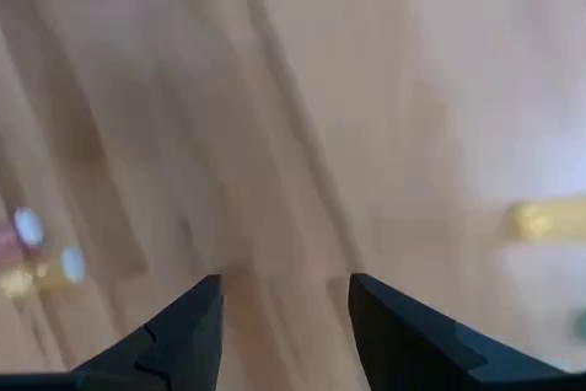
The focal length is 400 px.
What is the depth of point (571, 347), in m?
0.222
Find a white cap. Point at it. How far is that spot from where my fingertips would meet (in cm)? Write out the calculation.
Where the fingertips would meet: pixel (293, 289), depth ≈ 10.9 cm
White cap: pixel (73, 262), depth ≈ 31.7 cm
Forward = object depth - fingertip depth = 31.7 - 10.9 = 20.8 cm
Right of the fingertips ≈ -15.6 cm
Down from the fingertips ≈ 1.4 cm
Straight-line distance = √(forward² + right² + down²) = √(20.8² + (-15.6)² + 1.4²) = 26.0 cm
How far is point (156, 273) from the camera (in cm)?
32.8
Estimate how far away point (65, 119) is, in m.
0.321
